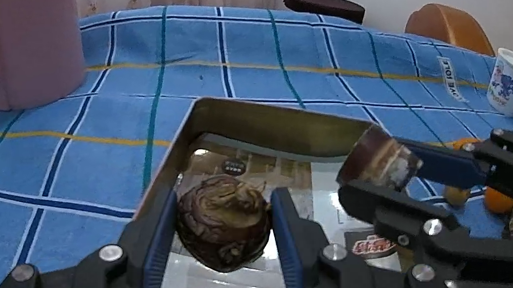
If a sheet were pulled sideways across the picture so it covered the dark brown wrinkled fruit at (x=222, y=215) before the pink jug, which side would it come from, left or right?
right
Knock the pink jug into the dark brown wrinkled fruit at (x=222, y=215): which way does the dark brown wrinkled fruit at (x=222, y=215) go on camera, right or left?
right
Pulled directly away from the camera, would the dark brown wrinkled fruit at (x=222, y=215) lead the way ahead of the pink jug?
no
If this photo were converted to a disparity image with closer points shown lighter, which would be lighter, the pink jug or the dark brown wrinkled fruit at (x=222, y=215)?
the dark brown wrinkled fruit
